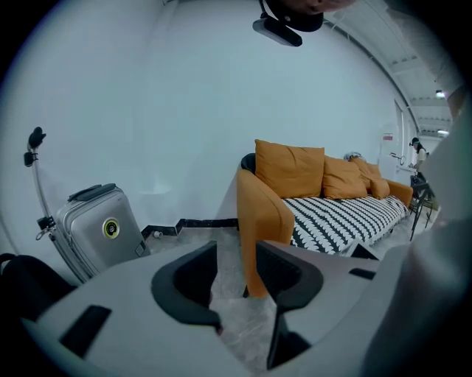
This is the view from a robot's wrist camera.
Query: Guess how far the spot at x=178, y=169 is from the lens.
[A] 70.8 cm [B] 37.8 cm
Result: [A]
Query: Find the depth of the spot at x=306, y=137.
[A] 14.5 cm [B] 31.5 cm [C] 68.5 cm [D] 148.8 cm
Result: [C]
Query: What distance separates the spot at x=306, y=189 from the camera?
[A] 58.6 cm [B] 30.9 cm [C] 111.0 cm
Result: [A]
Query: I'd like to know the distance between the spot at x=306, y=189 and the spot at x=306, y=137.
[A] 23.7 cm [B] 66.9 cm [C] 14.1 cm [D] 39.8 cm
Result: [D]
